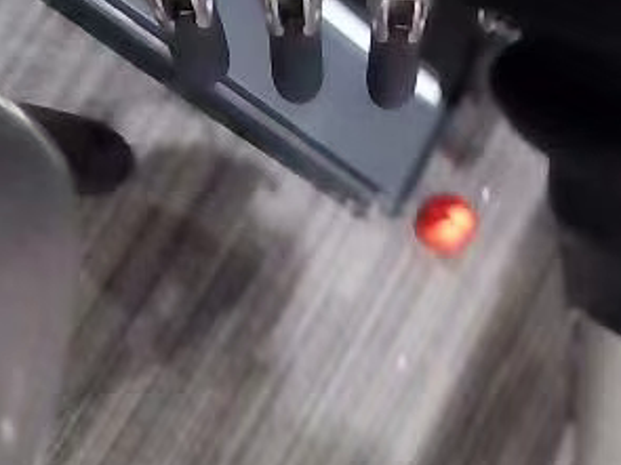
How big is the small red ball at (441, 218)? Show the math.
Actual span ≈ 6.1 cm
Edges: (425, 202), (468, 246)
Span in the image = √((468 − 425)² + (246 − 202)²) = 62 px
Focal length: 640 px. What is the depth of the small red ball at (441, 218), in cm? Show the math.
Distance = focal length × actual span ÷ span in the image = 640 × 6.1 ÷ 62 = 63.0 cm
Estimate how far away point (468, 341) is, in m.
0.699
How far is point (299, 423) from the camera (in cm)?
63.6
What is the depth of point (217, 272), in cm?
60.1
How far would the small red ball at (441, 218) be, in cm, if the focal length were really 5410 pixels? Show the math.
Distance = focal length × actual span ÷ span in the image = 5410 × 6.1 ÷ 62 = 532.3 cm
